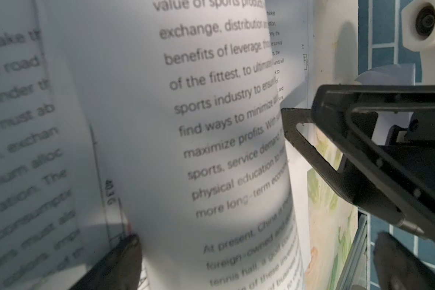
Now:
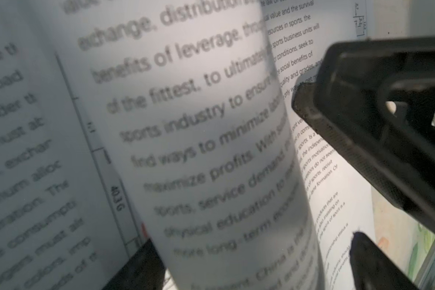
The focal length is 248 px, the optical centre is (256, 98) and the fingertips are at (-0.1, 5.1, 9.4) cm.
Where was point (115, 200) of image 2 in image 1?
[107, 194]
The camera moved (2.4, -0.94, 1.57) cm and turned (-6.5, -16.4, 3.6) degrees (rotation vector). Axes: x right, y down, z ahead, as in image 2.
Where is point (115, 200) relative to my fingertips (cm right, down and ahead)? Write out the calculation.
Same point in image 1: (107, 194)
Lens distortion: small
Without the rotation = (107, 194) rotated by (6.5, 16.4, -3.6) degrees = (199, 160)
Parallax in x = 199 - 115 = 84 px
Pixels from centre = 199 - 256 = -57 px
Depth = (focal length × move right - pixels from centre × move ahead) / parallax = (248 × 2.4 - (-57) × 1.57) / 84 = (595.2 - (-89.49)) / 84 = 684.69 / 84 = 8.2 cm
Right of the camera ≈ -4.6 cm
Down from the camera ≈ 3.1 cm
From the fingertips = (right, down, depth) - fingertips = (-4.6, 3.1, 8.2) - (-0.1, 5.1, 9.4) = (-4.5, -2.0, -1.2) cm
Between the fingers? no
